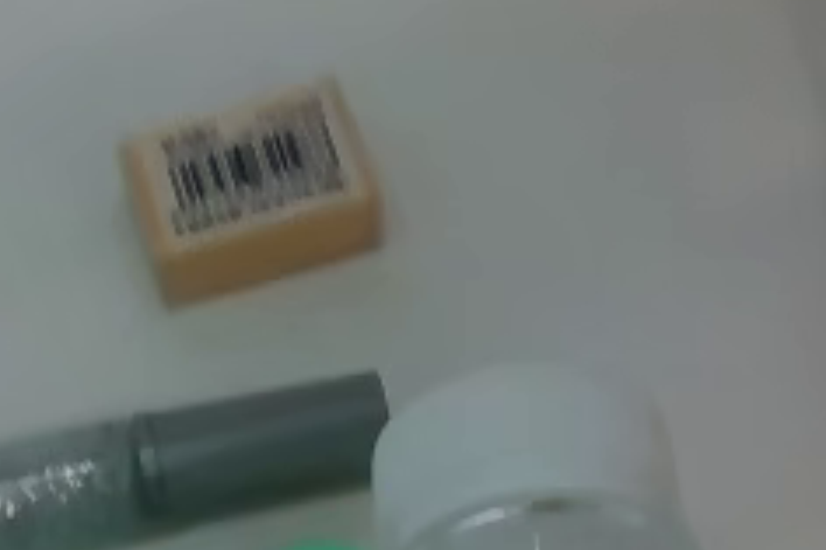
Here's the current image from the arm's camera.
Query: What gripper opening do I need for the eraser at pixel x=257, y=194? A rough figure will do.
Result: 3 centimetres
